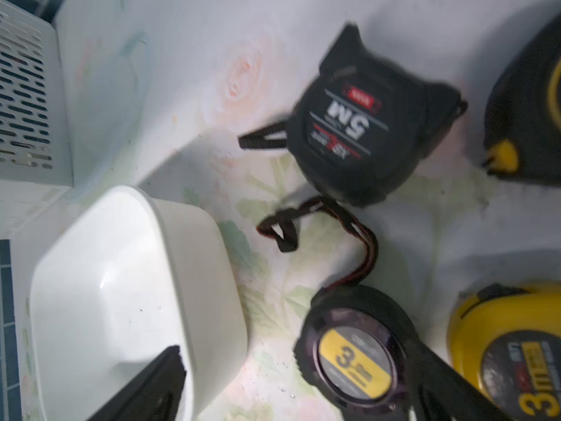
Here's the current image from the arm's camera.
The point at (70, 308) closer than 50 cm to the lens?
Yes
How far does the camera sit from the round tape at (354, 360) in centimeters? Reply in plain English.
Close to 10.4 cm.
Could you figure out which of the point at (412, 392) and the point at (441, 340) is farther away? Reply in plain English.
My answer is the point at (441, 340).
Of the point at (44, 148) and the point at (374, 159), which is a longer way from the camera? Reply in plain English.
It's the point at (44, 148).
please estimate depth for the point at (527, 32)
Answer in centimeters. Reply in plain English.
About 10.9 cm from the camera.
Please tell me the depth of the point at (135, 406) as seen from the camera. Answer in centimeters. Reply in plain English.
6.6 cm.
